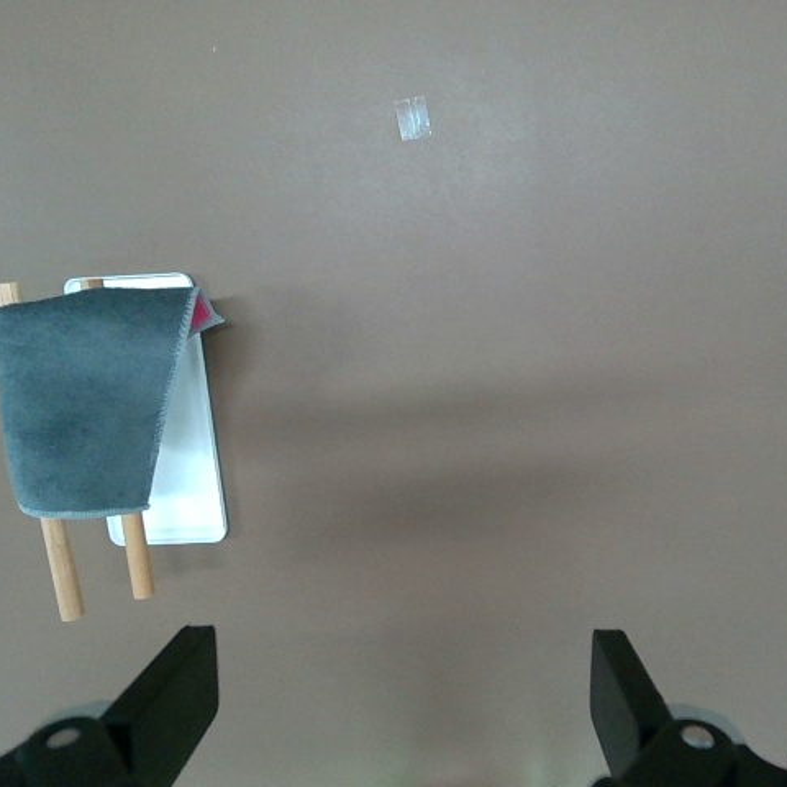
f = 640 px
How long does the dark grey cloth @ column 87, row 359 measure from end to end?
155 mm
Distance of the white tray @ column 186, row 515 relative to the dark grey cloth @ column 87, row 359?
196 mm
